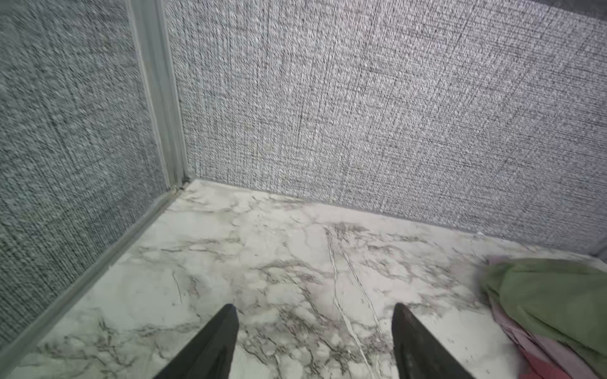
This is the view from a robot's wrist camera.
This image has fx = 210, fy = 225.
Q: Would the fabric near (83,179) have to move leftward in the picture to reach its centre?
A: No
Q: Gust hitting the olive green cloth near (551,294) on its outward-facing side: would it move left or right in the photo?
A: Left
